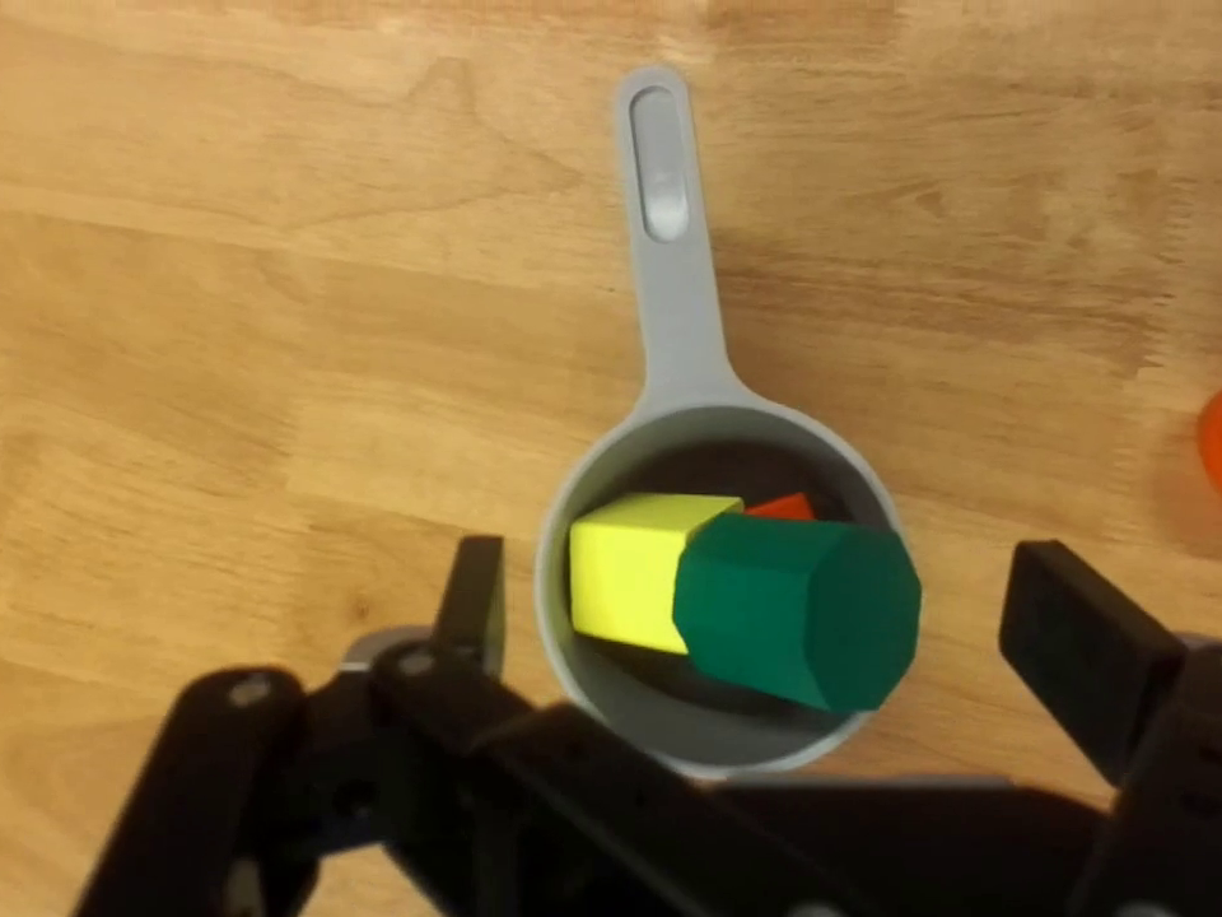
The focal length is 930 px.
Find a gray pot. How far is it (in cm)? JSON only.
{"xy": [651, 724], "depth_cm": 22.7}
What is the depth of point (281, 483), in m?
0.30
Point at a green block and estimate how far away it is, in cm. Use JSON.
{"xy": [792, 611], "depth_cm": 17.8}
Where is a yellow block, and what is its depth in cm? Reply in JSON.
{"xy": [638, 573], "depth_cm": 21.7}
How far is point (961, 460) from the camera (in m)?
0.26
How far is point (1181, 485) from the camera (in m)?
0.25
